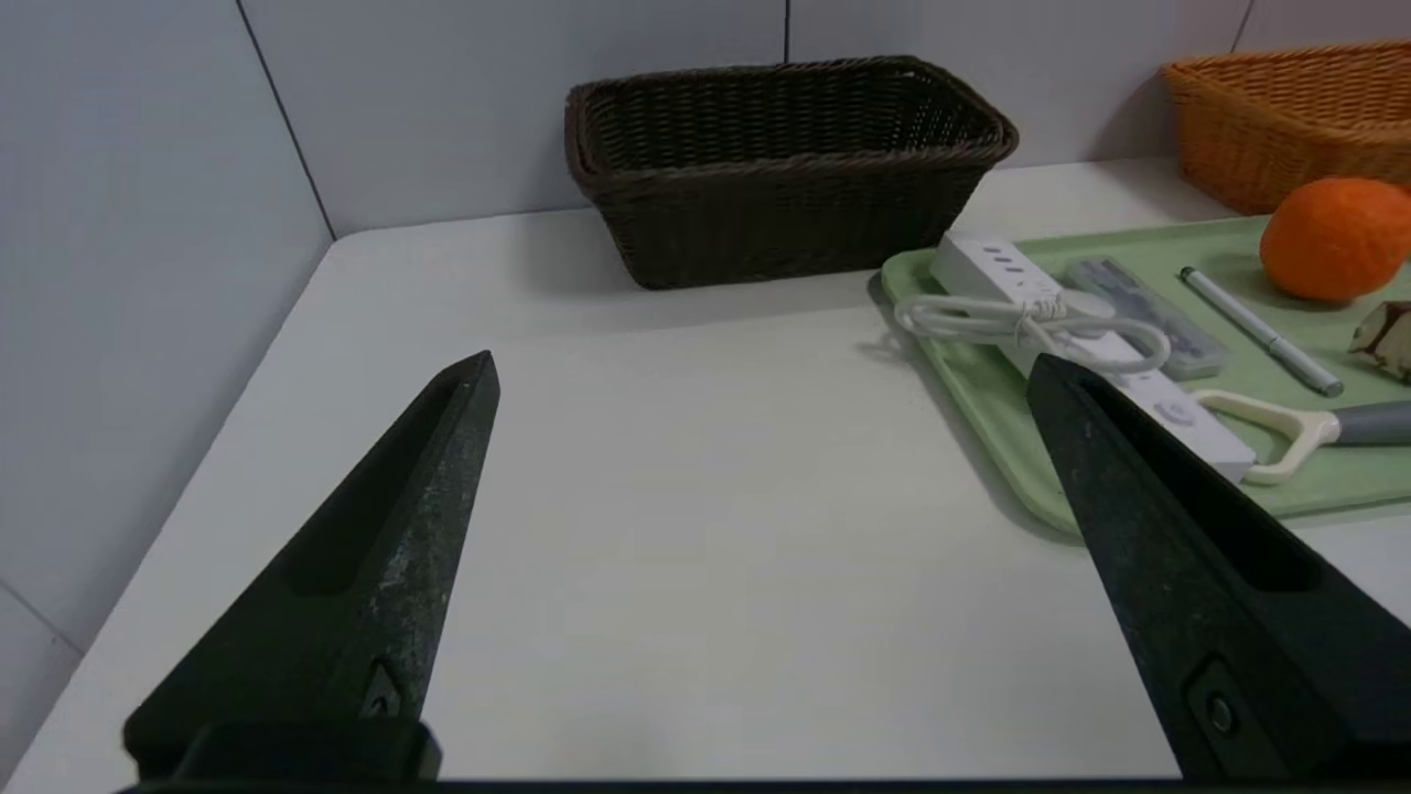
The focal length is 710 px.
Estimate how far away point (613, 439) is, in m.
0.398
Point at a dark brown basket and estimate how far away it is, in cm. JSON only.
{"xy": [766, 172], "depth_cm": 42.7}
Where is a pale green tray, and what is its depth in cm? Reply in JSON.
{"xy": [1349, 475], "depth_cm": 34.7}
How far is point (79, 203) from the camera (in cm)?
34.2
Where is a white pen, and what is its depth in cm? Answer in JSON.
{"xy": [1291, 356], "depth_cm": 40.9}
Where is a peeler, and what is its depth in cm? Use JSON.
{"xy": [1364, 426], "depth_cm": 35.0}
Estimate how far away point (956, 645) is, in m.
0.292
